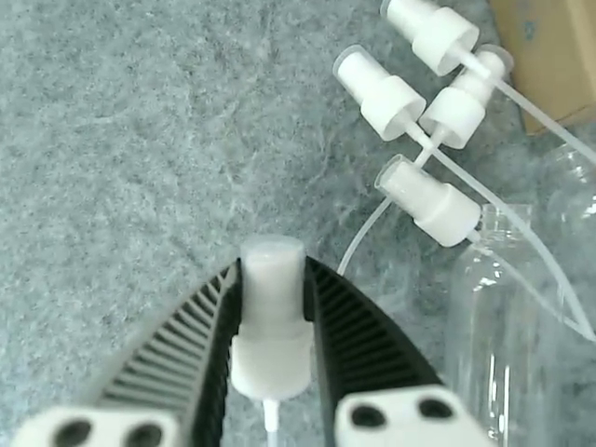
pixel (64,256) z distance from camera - 9 in
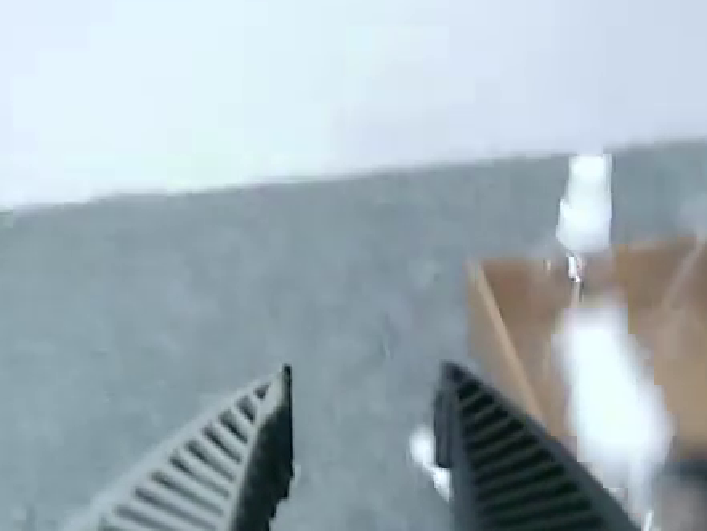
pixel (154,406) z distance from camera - 17 in
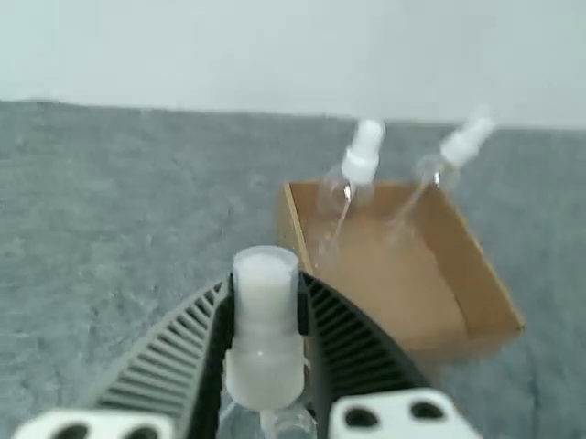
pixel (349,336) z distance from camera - 4 in
